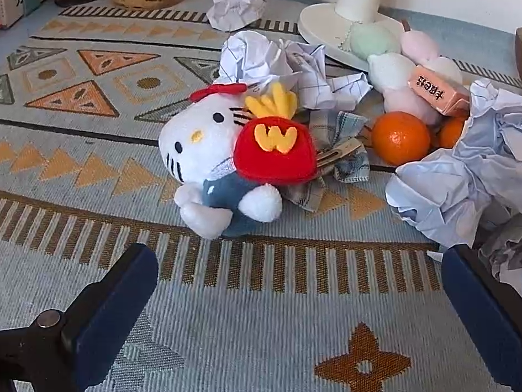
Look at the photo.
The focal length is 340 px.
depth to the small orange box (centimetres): 22.4
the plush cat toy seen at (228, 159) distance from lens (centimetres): 15.6
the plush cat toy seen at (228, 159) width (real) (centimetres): 7.0
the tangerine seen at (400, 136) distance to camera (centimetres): 21.0
